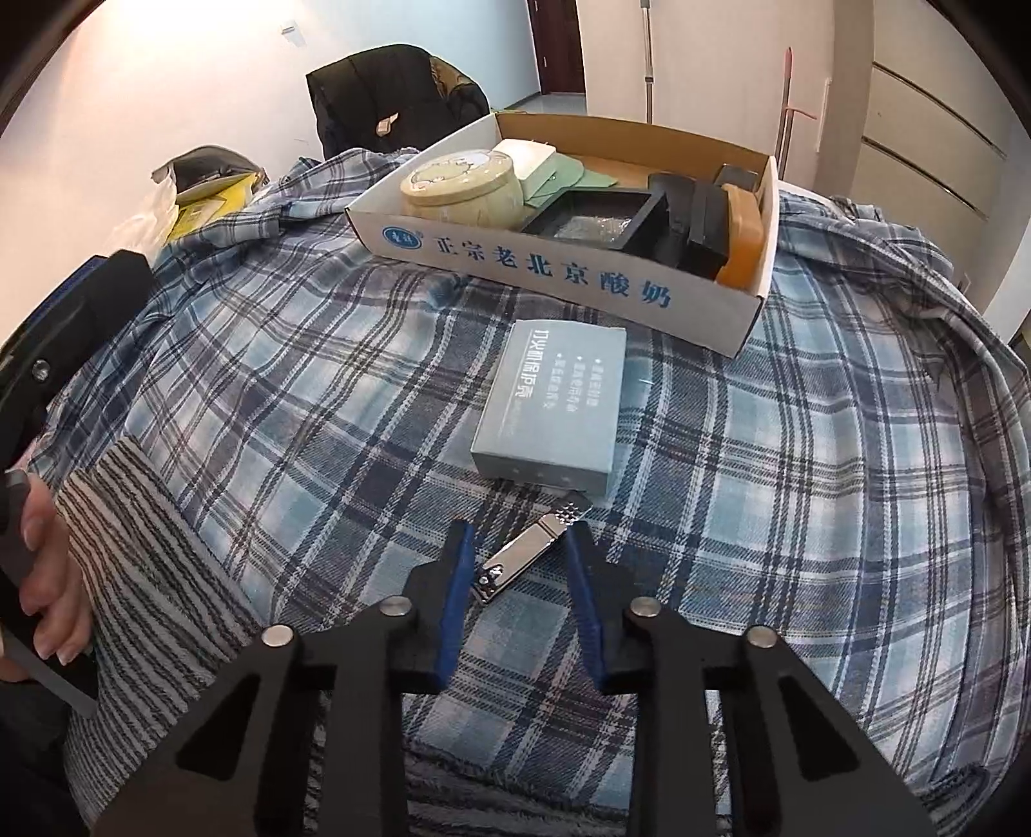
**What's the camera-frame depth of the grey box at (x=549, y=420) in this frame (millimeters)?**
I'd say 133 millimeters.

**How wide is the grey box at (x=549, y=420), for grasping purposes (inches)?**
Probably around 2 inches.

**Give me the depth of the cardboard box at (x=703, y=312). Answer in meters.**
The cardboard box at (x=703, y=312) sits about 0.15 meters away.

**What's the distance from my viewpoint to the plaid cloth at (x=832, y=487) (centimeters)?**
Around 12 centimeters.

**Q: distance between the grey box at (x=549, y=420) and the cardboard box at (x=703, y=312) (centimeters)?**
roughly 8 centimeters

